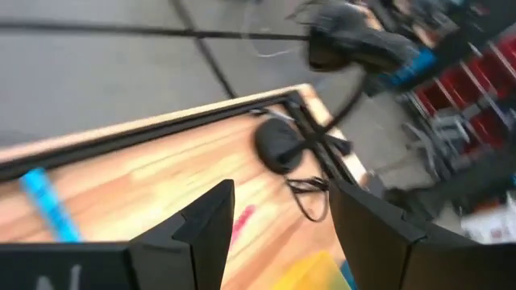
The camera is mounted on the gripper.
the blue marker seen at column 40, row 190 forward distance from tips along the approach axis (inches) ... 6.3
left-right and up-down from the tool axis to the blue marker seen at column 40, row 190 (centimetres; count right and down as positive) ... (-25.9, 9.0)
